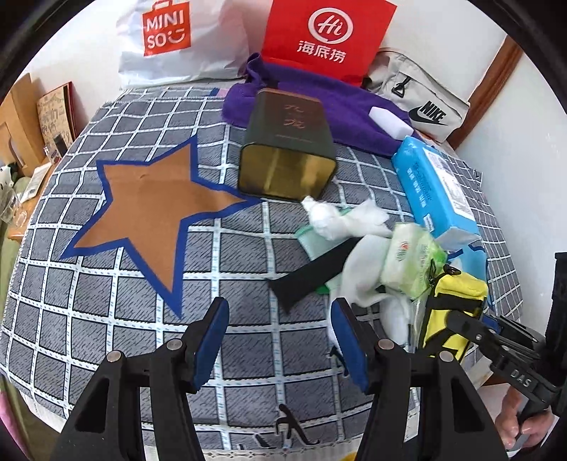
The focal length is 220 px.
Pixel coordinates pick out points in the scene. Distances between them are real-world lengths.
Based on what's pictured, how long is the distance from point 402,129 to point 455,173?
230mm

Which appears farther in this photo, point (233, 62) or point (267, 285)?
point (233, 62)

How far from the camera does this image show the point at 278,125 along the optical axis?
6.53 inches

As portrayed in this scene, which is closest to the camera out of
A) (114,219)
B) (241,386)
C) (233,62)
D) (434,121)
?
(241,386)

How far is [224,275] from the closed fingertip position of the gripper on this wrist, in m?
0.053

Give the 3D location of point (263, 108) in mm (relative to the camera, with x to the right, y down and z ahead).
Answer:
(-16, -131, 178)

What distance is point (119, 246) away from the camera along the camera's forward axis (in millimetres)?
149

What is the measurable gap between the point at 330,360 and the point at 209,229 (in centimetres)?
14.3

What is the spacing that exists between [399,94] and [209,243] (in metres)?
0.520

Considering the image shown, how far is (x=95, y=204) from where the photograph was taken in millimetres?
156

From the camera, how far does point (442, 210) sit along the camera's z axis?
0.647 ft

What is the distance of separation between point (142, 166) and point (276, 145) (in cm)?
14.7

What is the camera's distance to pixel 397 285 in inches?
5.84

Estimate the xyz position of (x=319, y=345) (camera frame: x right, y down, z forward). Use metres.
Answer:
(0.030, 0.076, 0.153)

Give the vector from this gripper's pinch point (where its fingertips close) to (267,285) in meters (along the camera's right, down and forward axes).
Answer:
(-0.009, -0.005, 0.034)

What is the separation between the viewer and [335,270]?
0.574 ft

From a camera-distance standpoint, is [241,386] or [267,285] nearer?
[241,386]

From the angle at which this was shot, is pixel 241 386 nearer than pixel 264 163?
Yes

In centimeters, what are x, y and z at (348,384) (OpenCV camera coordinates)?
(5.4, 11.0, 14.3)

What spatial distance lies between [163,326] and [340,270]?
0.145 metres

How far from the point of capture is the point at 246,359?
0.138 metres

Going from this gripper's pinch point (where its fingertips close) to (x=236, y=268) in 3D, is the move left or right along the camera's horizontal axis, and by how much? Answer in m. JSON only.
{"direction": "left", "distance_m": 0.033}

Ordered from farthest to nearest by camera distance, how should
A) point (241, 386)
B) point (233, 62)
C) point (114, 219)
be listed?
point (233, 62), point (114, 219), point (241, 386)

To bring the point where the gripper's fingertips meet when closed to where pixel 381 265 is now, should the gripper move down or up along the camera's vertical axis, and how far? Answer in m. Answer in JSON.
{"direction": "up", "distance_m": 0.020}

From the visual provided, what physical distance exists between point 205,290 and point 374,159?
0.288 meters

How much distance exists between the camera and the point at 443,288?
141mm

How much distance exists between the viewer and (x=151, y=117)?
22.9 centimetres
